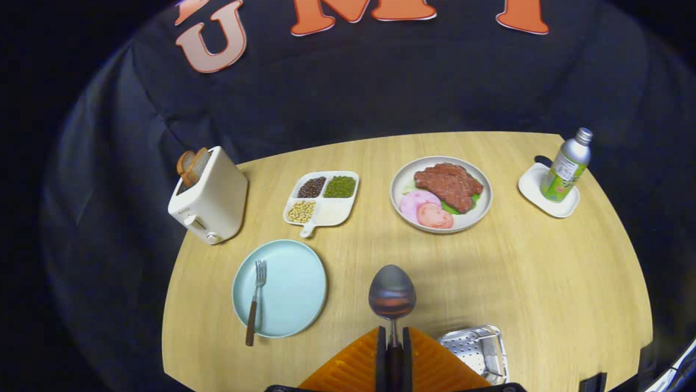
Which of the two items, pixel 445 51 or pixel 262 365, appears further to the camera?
pixel 445 51

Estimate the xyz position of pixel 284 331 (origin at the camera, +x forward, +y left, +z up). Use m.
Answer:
(0.345, 0.120, -0.254)

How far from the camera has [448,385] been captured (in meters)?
0.059

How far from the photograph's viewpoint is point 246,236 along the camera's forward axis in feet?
1.790

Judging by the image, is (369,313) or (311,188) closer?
(369,313)

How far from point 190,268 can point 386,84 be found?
0.746 meters

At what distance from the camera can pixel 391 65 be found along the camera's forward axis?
0.520 meters

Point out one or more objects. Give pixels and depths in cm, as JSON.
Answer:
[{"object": "white toaster", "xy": [208, 197], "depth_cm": 47.0}, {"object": "wooden desk", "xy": [544, 280], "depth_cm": 28.3}, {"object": "pale blue plate", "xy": [279, 287], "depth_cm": 41.4}, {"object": "small white dish", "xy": [533, 187], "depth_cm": 41.9}, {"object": "bottle", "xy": [567, 166], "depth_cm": 30.7}]

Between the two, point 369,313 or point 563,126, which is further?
point 563,126

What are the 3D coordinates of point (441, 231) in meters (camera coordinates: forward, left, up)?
(0.392, -0.160, -0.067)

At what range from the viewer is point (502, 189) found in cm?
44.2

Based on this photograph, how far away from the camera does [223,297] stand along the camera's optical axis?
439 mm

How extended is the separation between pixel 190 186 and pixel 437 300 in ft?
1.891

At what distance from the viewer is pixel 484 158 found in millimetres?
520

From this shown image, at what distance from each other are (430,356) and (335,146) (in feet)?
2.215

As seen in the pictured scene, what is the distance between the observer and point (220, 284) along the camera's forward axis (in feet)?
1.532

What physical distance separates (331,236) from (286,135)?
49.4 centimetres

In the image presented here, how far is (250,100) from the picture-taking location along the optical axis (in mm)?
676
